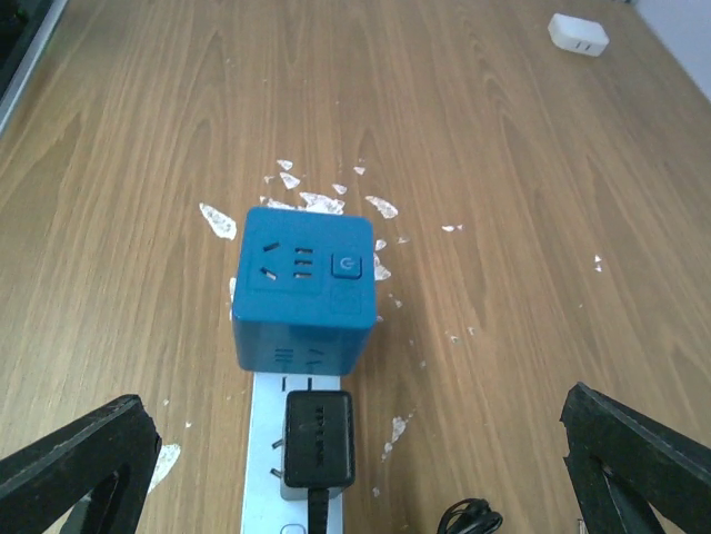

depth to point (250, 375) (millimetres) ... 244
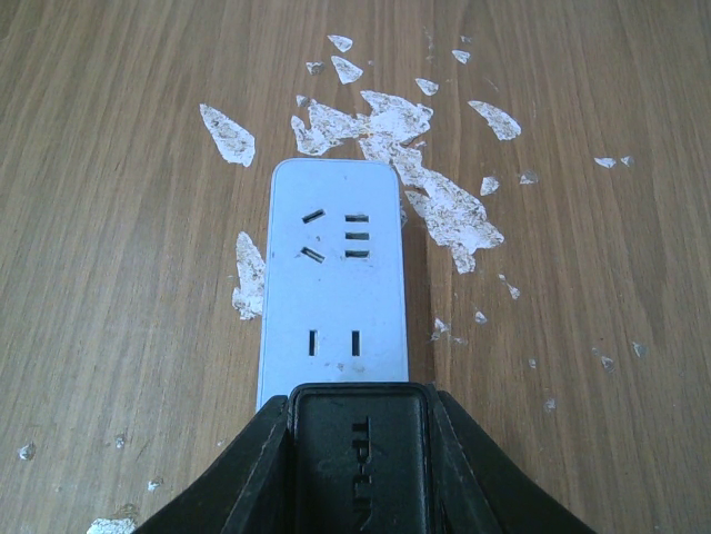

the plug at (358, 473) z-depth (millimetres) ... 76
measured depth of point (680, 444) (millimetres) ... 154
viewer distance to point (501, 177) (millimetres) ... 187
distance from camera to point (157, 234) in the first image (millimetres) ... 281
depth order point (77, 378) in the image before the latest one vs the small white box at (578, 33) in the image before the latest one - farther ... small white box at (578, 33) in the image before the latest one
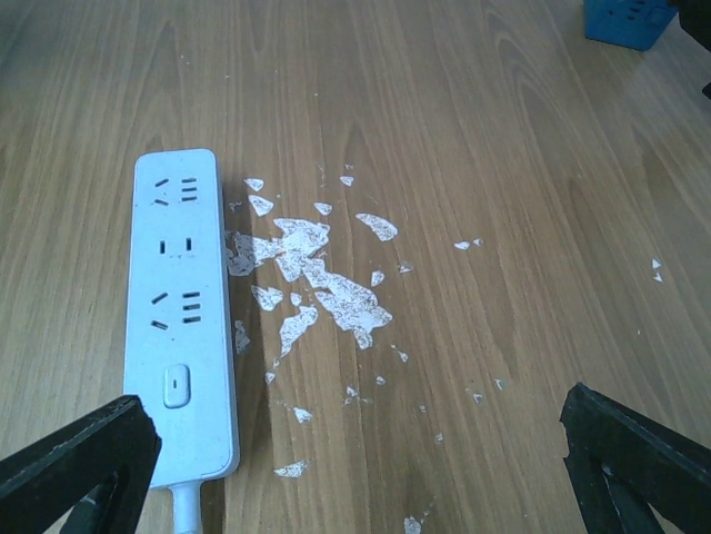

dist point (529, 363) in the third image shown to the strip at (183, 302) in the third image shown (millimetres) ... 179
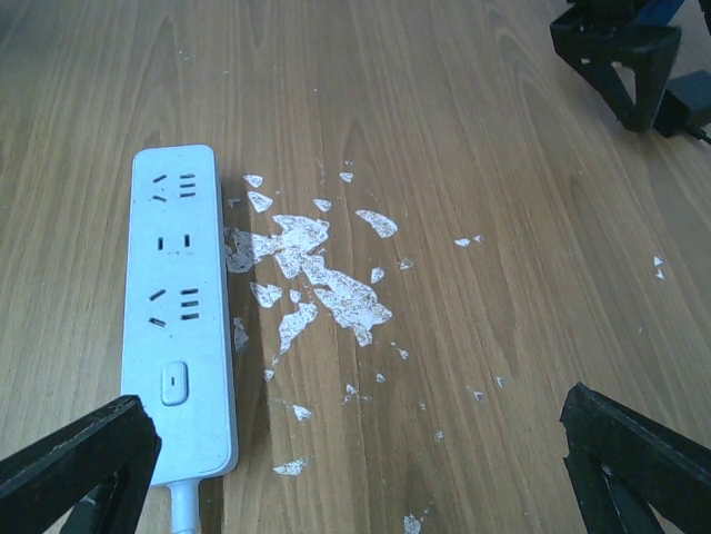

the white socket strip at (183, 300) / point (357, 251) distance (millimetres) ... 99
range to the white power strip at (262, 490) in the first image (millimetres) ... 190
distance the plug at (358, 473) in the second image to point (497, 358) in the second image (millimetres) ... 98
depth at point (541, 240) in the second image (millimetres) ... 178
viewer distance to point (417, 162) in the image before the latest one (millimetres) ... 293
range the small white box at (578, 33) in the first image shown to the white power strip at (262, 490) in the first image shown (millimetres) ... 580
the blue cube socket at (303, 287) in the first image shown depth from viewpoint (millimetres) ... 182
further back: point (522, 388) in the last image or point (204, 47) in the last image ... point (204, 47) in the last image
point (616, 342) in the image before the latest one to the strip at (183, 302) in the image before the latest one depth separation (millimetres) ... 39
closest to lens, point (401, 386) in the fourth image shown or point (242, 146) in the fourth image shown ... point (401, 386) in the fourth image shown
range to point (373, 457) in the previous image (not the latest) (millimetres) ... 202
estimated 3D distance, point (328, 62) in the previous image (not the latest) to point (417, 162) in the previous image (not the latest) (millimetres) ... 117
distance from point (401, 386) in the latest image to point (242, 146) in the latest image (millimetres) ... 182
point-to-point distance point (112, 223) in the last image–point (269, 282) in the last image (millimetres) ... 99
